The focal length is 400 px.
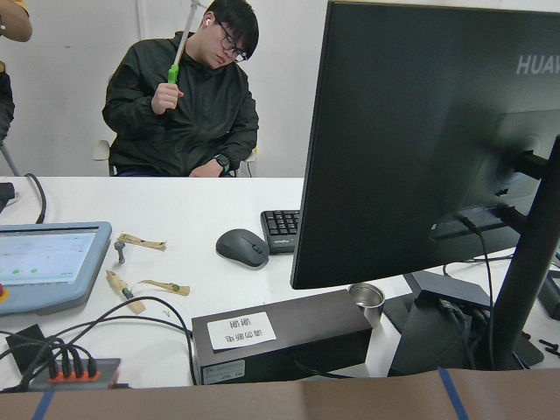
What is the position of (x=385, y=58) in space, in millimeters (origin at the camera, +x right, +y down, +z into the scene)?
(91, -132, 353)

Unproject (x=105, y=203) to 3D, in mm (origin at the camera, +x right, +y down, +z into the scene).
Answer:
(-392, -12, 904)

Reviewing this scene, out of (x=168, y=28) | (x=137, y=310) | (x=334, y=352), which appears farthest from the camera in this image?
(x=168, y=28)

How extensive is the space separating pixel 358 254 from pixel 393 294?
0.815 ft

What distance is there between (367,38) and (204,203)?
2.128 ft

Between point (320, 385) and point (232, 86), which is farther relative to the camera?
point (232, 86)

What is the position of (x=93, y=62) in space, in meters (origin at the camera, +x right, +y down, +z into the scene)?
(-0.934, -0.727, 2.008)

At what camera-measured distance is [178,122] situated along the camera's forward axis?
1.433 meters

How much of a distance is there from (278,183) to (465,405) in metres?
0.711

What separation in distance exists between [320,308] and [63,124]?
6.807 feet

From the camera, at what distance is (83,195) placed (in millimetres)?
930

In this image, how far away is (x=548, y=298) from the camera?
667 millimetres

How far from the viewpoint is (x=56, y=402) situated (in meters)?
0.378

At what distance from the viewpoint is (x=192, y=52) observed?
1445 millimetres

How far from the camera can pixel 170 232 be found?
817 millimetres

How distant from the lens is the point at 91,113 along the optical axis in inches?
83.78

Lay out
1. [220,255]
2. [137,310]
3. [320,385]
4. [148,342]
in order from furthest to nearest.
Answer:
1. [220,255]
2. [137,310]
3. [148,342]
4. [320,385]

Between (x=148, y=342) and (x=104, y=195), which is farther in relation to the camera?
(x=104, y=195)

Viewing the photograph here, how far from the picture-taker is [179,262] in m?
0.735

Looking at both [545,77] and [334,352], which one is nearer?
[545,77]

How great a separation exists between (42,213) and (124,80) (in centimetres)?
72.8

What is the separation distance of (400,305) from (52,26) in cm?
206.4

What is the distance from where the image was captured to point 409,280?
63.4 centimetres
